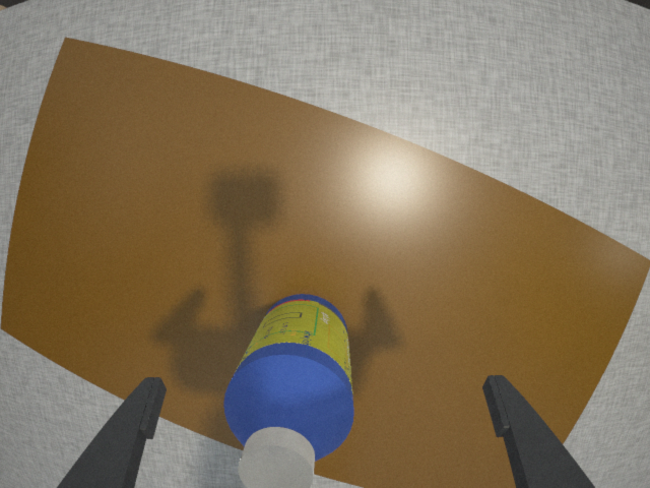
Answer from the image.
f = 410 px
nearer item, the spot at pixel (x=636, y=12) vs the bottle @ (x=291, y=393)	The bottle @ (x=291, y=393).
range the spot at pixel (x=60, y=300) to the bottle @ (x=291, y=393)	25.2 centimetres.
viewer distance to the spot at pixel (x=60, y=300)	30.0 centimetres.
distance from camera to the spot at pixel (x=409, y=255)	28.7 centimetres.
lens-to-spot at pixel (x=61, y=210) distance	28.8 centimetres.
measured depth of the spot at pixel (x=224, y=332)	29.9 centimetres.
